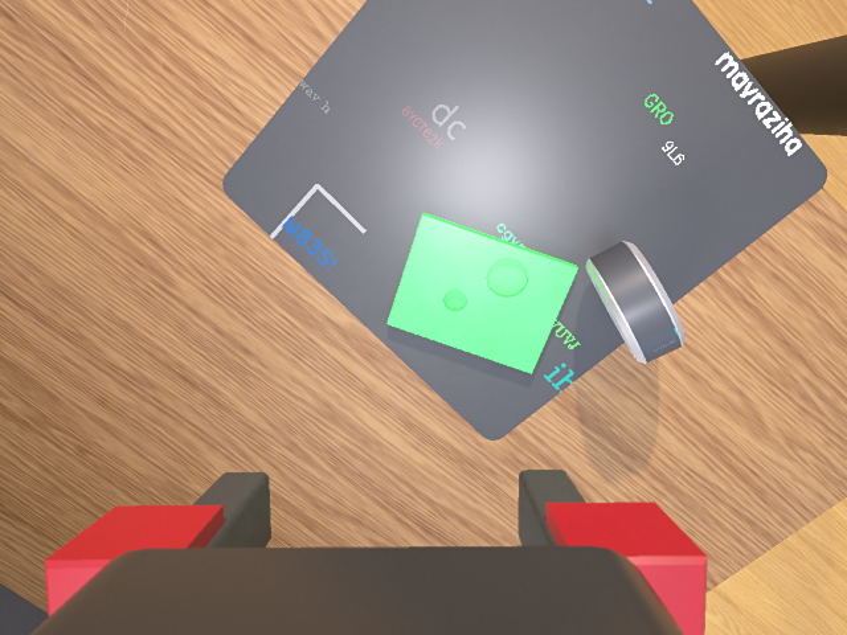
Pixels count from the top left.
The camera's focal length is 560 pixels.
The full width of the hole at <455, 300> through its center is 19 mm.
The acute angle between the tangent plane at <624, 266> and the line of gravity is 33 deg.
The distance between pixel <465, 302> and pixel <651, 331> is 148 mm.
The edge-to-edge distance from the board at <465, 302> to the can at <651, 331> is 8 mm.
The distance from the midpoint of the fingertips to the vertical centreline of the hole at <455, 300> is 38 mm.
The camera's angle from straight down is 21 deg.
